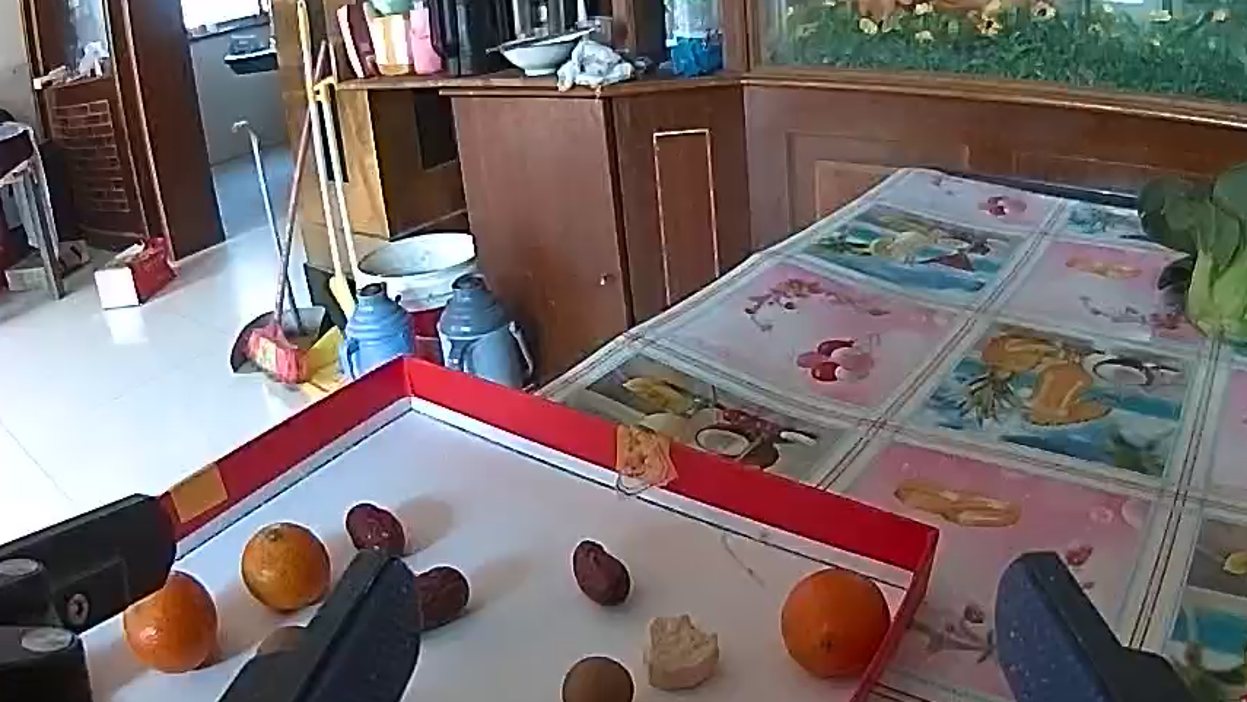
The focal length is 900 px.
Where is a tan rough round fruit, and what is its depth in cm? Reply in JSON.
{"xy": [600, 686], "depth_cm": 24.4}
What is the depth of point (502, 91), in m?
1.638
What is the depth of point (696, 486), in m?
0.347
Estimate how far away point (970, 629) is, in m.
0.290
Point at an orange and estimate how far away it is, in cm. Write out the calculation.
Location: (834, 613)
Opposite edges: (809, 670), (857, 573)
Size in pixels = √((857 - 809)² + (670 - 573)²) = 108 px
Real size ≈ 3.4 cm
Distance from the camera = focal length × real size / size in pixels = 900 × 3.4 / 108 = 28.3 cm
